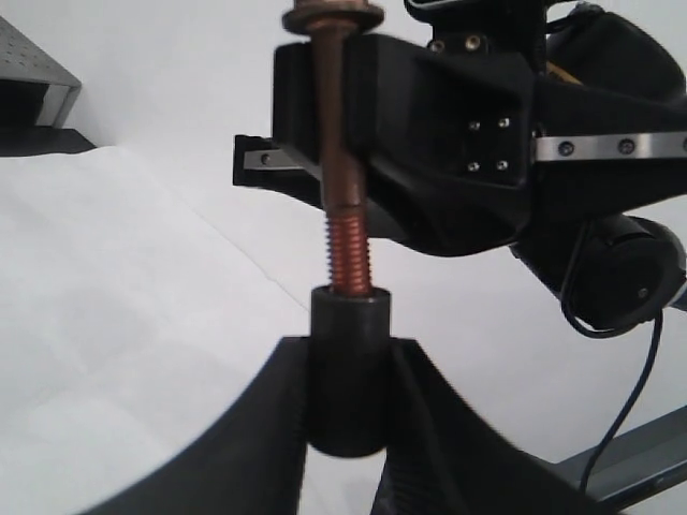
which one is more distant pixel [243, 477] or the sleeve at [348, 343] The sleeve at [348, 343].
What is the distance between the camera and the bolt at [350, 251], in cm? Approximately 10.6 cm.
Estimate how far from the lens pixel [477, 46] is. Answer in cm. Approximately 17.1 cm.
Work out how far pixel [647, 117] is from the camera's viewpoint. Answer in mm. Approximately 137 mm.
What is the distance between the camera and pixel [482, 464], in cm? Approximately 7.0 cm.
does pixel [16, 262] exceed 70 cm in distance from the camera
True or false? False.
